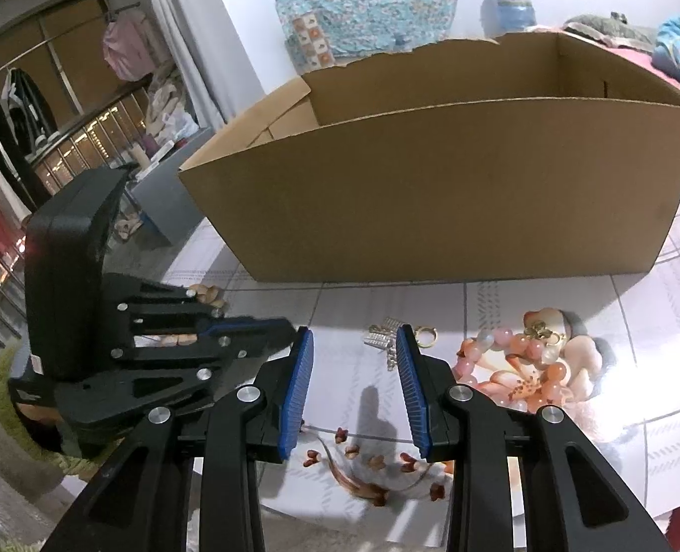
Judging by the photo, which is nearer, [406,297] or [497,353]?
[497,353]

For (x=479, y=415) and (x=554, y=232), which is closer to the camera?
(x=479, y=415)

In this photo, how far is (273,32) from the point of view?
1550 mm

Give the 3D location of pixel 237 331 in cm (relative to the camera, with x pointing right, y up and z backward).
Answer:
(-6.0, -3.3, -17.1)

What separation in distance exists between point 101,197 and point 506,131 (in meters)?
0.170

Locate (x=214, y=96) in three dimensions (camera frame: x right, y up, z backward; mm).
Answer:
(-798, 1089, -1548)

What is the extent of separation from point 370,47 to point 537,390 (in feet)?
7.193

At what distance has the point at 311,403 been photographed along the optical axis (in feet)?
0.536

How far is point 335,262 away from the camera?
19.7 cm

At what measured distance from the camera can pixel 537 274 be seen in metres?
0.153

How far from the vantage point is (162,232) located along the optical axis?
1401mm

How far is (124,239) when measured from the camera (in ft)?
6.383

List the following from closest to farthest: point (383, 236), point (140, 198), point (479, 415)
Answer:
point (479, 415) < point (383, 236) < point (140, 198)

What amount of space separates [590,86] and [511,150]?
0.175m

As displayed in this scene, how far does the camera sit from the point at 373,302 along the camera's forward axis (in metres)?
0.195

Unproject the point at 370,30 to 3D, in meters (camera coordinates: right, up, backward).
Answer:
(0.175, 1.610, -1.539)

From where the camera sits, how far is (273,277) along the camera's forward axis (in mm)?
236

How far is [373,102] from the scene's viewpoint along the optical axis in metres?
0.300

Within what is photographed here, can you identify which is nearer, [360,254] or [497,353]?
[497,353]

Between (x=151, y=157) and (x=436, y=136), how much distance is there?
68.81 inches

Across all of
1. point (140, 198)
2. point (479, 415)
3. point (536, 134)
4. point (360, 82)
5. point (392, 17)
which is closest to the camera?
point (479, 415)

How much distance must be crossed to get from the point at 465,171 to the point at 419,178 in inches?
0.82

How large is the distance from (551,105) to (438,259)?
0.105m
